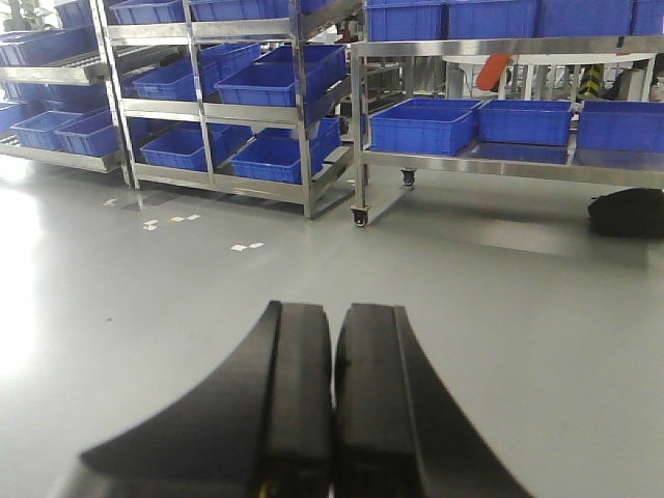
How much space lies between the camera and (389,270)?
203.9cm

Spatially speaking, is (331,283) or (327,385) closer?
(327,385)

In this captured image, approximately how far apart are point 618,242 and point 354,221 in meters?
1.141

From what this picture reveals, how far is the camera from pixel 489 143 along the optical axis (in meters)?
2.384

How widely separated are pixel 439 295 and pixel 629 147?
1.089m

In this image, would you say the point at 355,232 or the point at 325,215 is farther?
the point at 325,215

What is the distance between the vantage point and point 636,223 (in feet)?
7.161

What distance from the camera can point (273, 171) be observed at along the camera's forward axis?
256.4cm

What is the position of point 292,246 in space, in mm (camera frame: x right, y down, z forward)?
(-132, 88, 2285)

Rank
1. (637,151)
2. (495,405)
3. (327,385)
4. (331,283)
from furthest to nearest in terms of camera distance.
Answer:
(637,151)
(331,283)
(495,405)
(327,385)

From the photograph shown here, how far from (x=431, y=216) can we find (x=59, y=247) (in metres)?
1.776

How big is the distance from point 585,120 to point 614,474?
61.25 inches

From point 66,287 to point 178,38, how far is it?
1335 millimetres

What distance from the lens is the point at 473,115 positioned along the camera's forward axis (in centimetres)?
239.1

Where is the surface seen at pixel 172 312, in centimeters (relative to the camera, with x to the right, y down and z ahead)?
(-52.6, 30.5, 182.0)

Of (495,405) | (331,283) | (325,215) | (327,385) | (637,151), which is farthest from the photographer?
(325,215)

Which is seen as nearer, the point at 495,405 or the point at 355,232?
the point at 495,405

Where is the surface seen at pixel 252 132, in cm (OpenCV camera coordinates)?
(-43.2, -59.1, 321.2)

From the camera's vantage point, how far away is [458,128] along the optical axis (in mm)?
2244

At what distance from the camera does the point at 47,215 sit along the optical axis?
2837 millimetres

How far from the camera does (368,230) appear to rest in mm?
2407

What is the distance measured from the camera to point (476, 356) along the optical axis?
1518mm

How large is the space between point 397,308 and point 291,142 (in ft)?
8.956
